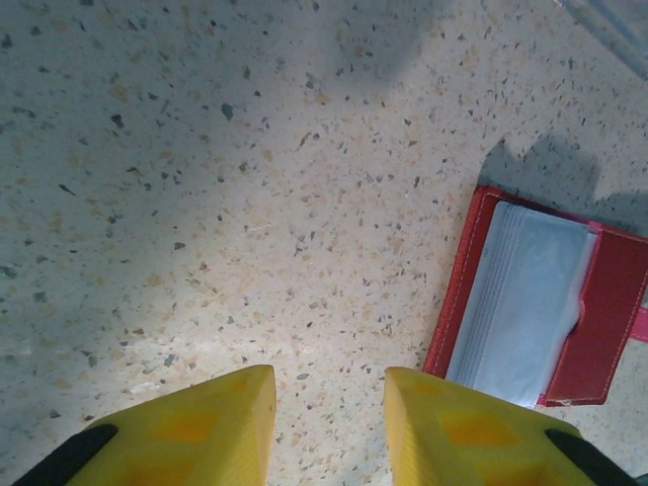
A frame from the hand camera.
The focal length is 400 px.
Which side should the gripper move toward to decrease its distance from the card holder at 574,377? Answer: right
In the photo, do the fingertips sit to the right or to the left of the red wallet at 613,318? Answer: left
